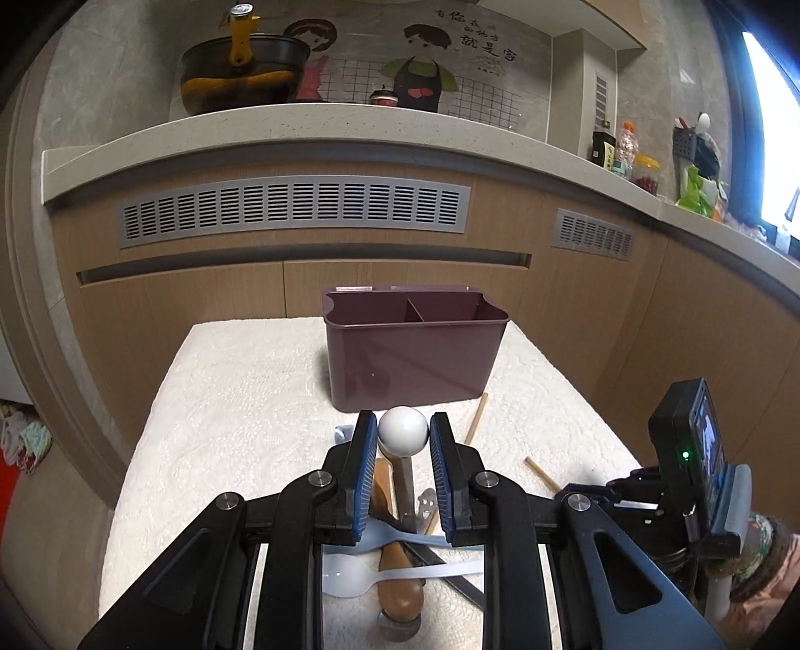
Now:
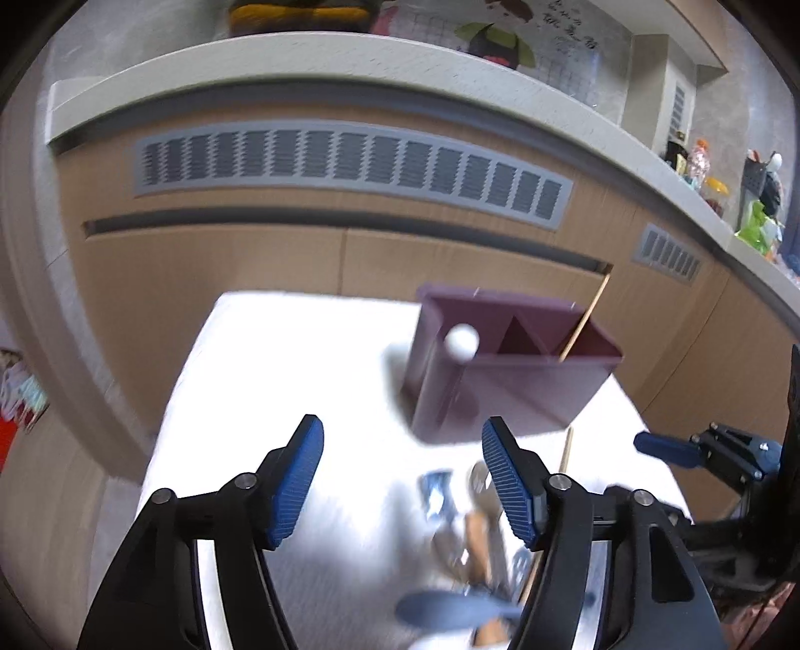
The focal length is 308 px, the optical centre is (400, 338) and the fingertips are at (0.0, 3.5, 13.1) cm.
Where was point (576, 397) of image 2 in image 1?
[479, 364]
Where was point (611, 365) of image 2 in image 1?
[500, 328]
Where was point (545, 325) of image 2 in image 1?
[437, 305]
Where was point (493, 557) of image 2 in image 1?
[398, 494]
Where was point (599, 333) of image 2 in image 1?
[488, 302]
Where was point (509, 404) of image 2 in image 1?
[419, 376]
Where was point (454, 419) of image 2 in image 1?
[369, 392]
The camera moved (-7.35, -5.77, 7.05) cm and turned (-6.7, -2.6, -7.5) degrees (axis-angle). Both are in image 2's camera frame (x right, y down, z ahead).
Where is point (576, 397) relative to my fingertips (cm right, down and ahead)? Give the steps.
In image 1: (479, 364)
Lens distortion: too large to triangulate
Estimated depth ≈ 24.3 cm
Right of the camera ≈ 16.0 cm
Down from the camera ≈ 5.4 cm
Offset = (right, down, depth) - fingertips = (16.0, 5.4, 24.3) - (0.0, 3.5, 13.1) = (16.0, 1.9, 11.2) cm
Between the fingers? no
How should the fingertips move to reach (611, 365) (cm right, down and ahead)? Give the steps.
In image 1: (500, 328)
Lens distortion: too large to triangulate
Estimated depth ≈ 22.1 cm
Right of the camera ≈ 18.2 cm
Down from the camera ≈ 2.4 cm
Offset = (right, down, depth) - fingertips = (18.2, 2.4, 22.1) - (0.0, 3.5, 13.1) = (18.2, -1.1, 9.0) cm
Between the fingers? no
